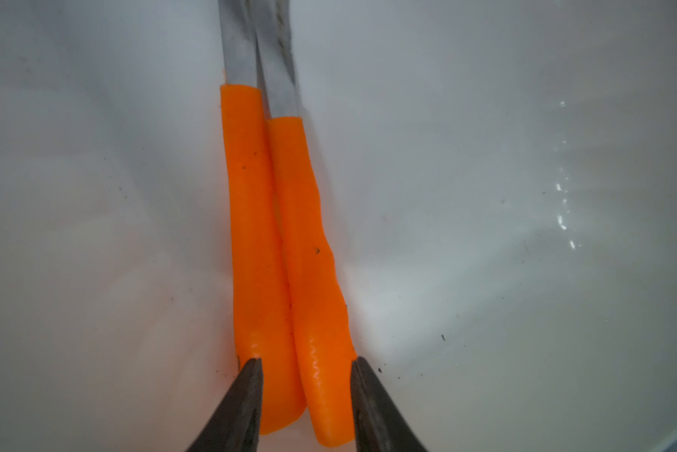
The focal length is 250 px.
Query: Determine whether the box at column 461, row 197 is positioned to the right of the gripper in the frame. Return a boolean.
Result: true
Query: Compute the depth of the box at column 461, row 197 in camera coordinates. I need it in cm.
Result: approximately 13.8 centimetres
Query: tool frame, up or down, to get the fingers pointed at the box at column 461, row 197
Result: up
